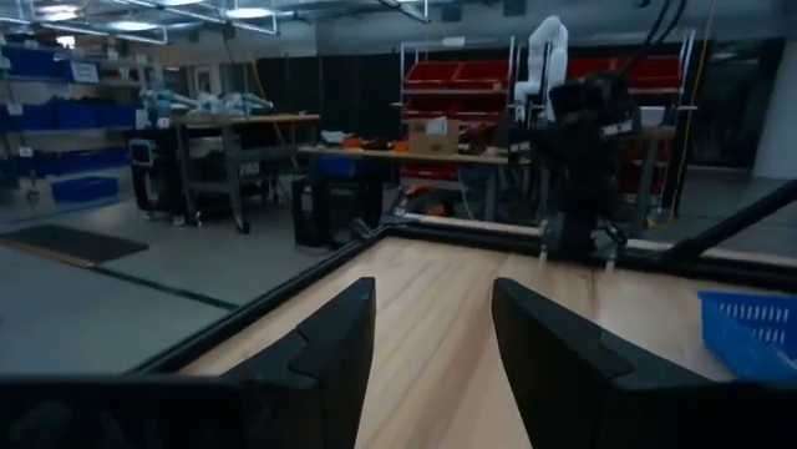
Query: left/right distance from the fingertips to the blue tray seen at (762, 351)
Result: 312 mm to the right
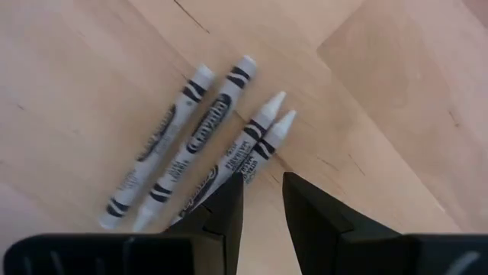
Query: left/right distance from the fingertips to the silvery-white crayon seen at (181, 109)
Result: 38 mm to the left
